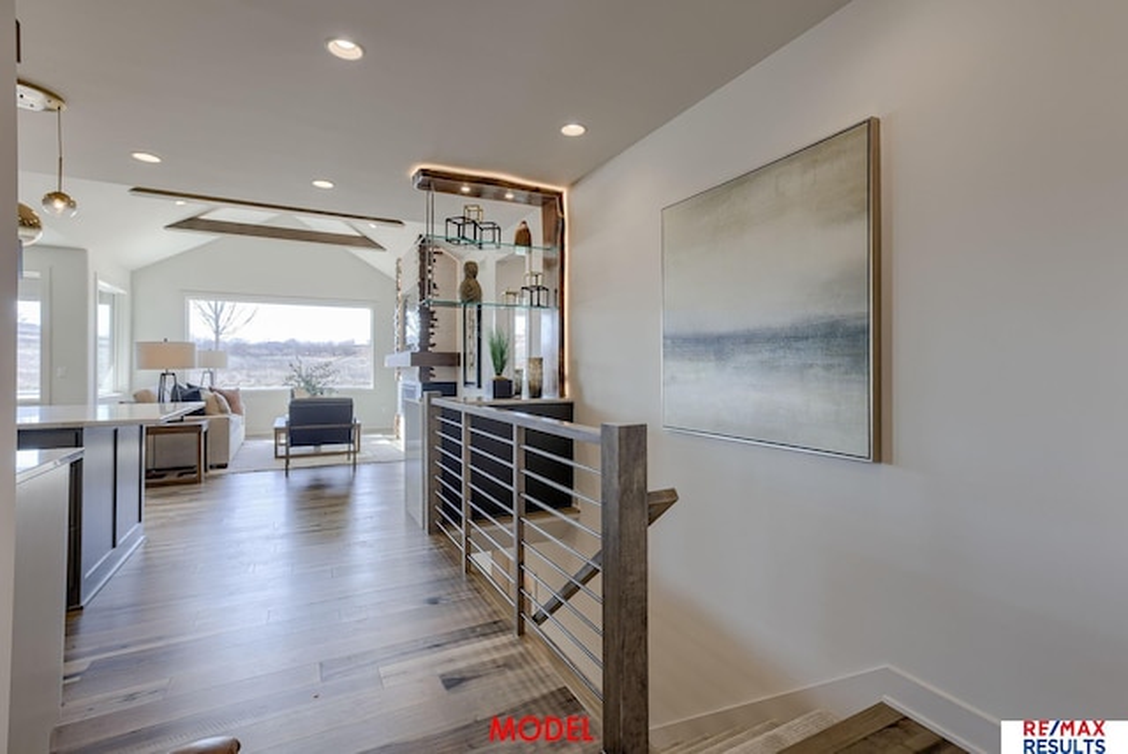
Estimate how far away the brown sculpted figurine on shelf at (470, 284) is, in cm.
390.8
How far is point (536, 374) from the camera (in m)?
3.951
